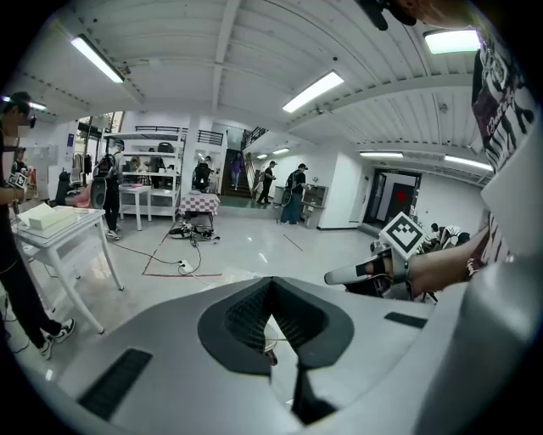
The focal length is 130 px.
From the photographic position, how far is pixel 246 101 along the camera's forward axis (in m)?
2.301

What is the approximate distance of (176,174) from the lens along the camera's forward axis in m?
2.213

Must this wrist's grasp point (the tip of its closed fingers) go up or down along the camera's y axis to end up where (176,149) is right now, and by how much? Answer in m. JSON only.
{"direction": "up", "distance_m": 1.373}

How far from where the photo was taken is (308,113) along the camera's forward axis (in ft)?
7.837

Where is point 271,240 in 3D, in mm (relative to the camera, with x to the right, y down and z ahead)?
(51, 506, 2544)

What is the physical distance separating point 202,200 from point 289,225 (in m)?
2.415

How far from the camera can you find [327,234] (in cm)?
352.4

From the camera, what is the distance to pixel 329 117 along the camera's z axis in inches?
88.46

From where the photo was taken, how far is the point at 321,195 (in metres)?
3.610

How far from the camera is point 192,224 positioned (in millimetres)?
2151

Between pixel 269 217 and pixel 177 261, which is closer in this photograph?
pixel 177 261

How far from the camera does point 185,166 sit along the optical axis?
2618 mm

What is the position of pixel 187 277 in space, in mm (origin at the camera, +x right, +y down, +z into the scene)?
(-902, 684, 1201)

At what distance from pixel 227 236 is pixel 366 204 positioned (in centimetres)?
524.7

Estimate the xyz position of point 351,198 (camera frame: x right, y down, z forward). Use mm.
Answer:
(2813, -595, 3919)

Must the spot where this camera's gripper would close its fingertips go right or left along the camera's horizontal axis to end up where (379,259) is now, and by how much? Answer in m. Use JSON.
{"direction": "right", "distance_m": 0.178}

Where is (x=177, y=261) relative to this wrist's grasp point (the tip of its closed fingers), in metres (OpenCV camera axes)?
(-1.182, 0.531, 1.279)

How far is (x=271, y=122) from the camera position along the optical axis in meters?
3.056

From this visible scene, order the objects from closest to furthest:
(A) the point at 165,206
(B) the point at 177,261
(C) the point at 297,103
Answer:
(B) the point at 177,261 → (C) the point at 297,103 → (A) the point at 165,206

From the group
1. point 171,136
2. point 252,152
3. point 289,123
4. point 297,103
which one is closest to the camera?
point 297,103

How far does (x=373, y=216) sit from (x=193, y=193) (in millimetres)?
6570

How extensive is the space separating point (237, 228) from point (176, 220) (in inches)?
55.37

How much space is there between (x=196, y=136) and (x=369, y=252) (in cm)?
508.9

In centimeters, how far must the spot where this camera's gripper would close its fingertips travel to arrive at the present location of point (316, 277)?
183.9

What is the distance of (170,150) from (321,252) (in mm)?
3815

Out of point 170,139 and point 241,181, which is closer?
point 170,139

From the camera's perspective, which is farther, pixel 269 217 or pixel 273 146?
pixel 273 146
